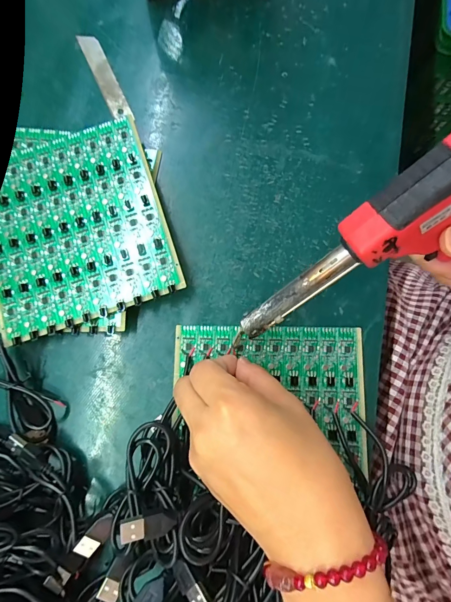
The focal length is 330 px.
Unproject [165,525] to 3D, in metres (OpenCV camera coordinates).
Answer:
(-0.035, 0.130, 0.188)

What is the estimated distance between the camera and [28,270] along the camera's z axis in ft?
0.825

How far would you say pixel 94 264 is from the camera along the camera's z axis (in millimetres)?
251

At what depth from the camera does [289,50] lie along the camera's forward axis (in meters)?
0.295

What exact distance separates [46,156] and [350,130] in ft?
0.840

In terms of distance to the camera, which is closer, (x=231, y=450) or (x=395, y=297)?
(x=231, y=450)

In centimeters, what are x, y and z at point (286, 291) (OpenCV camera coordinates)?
(3.9, -0.6, 20.9)

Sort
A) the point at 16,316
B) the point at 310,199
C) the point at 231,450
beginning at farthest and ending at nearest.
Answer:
the point at 310,199, the point at 16,316, the point at 231,450

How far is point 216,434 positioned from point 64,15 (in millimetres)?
393

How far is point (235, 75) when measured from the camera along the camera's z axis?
294 mm

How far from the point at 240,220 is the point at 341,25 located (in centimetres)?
20.6

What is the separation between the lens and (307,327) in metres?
0.253

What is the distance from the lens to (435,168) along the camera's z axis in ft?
0.538

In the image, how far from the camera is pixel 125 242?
0.830 feet

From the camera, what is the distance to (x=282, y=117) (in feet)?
0.936

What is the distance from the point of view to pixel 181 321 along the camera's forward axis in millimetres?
259

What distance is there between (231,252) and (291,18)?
0.754 feet

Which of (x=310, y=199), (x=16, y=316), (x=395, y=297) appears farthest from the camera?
(x=395, y=297)

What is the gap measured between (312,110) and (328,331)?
0.192m

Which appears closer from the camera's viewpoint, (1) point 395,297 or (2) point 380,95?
(2) point 380,95

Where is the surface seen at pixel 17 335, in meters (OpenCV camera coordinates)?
(-0.155, 0.026, 0.242)

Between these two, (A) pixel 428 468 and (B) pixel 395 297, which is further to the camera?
(B) pixel 395 297

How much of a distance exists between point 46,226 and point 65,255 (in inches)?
1.15
